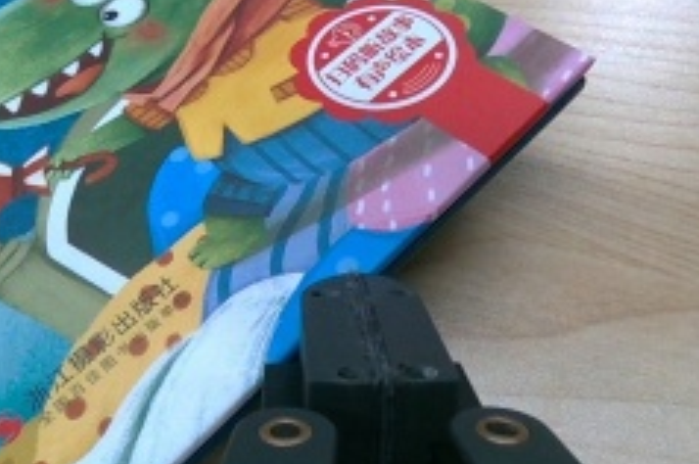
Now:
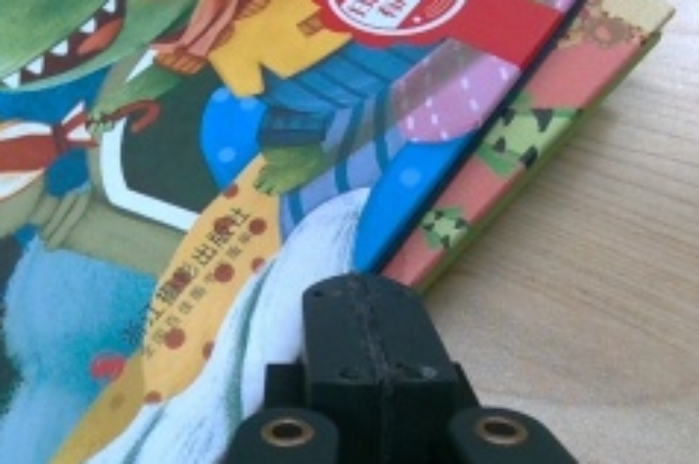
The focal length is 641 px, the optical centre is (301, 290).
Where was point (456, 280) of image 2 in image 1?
hidden
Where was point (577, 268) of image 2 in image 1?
hidden
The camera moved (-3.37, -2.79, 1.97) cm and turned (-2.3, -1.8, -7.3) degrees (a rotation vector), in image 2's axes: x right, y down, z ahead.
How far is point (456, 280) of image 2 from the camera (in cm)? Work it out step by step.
Match in image 1: hidden, so can't triangulate
Depth ≈ 13.5 cm
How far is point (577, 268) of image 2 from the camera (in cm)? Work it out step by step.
Match in image 1: hidden, so can't triangulate
Depth ≈ 13.3 cm
